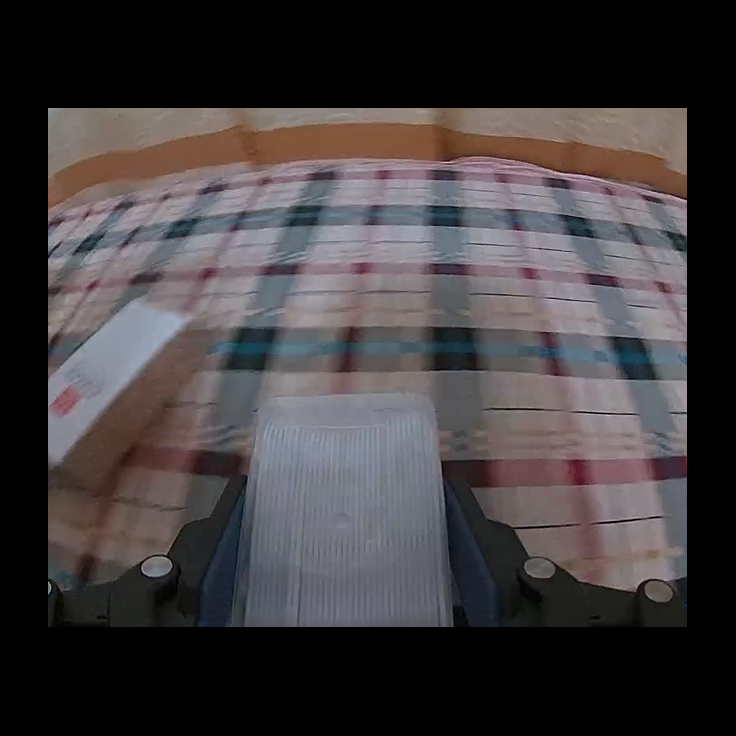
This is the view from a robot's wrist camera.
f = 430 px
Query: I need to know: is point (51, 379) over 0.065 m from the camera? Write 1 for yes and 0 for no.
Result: 1
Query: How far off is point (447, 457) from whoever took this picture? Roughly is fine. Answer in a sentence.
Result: Point (447, 457) sits about 0.14 m away.
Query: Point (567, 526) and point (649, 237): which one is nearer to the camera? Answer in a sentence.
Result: I'd say point (567, 526).
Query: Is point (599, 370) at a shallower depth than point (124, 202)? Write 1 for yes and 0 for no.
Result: 1
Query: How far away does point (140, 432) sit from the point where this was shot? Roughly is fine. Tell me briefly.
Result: Roughly 0.15 m.
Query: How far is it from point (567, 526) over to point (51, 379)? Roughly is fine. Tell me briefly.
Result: About 0.20 m, straight-line.
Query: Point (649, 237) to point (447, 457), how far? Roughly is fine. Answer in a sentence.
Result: I get 0.21 m.
